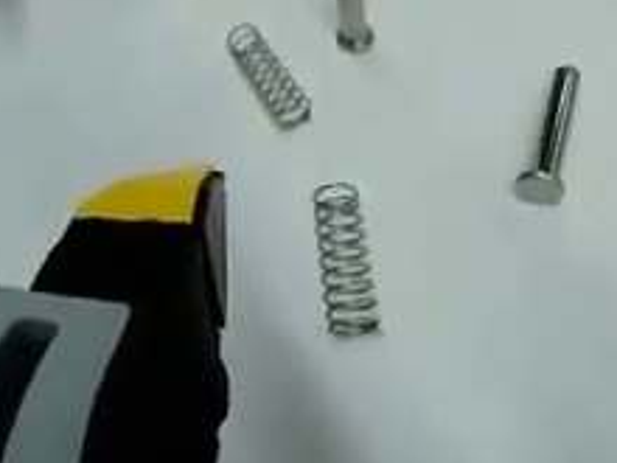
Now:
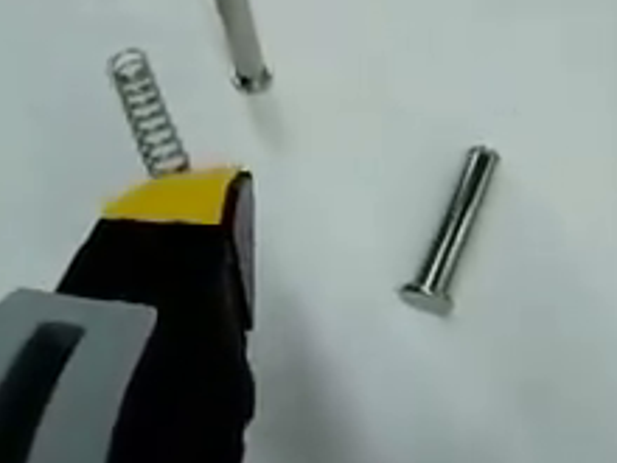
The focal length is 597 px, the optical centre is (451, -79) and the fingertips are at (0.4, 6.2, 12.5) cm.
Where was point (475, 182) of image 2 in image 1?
[569, 92]
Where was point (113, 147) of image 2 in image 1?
[235, 108]
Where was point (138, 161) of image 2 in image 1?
[263, 116]
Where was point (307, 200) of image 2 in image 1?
[420, 126]
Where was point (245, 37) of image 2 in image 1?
out of view
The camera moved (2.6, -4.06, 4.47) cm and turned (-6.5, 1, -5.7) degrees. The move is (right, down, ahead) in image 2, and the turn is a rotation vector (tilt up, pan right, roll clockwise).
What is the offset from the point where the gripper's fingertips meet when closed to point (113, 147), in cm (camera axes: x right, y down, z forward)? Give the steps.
Same point in image 1: (235, 108)
Lens distortion: too large to triangulate
Depth by eye ≈ 17.8 cm
Right of the camera ≈ -12.1 cm
Down from the camera ≈ 8.1 cm
From the fingertips = (right, down, depth) - fingertips = (-12.1, 8.1, 17.8) - (0.4, 6.2, 12.5) = (-12.5, 1.9, 5.3) cm
Would the fingertips close on that exact spot? no
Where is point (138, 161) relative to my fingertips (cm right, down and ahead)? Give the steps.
Same point in image 1: (263, 116)
Lens distortion: too large to triangulate
Depth by eye ≈ 17.6 cm
Right of the camera ≈ -11.0 cm
Down from the camera ≈ 8.4 cm
From the fingertips = (right, down, depth) - fingertips = (-11.0, 8.4, 17.6) - (0.4, 6.2, 12.5) = (-11.4, 2.2, 5.1) cm
Would the fingertips close on that exact spot? no
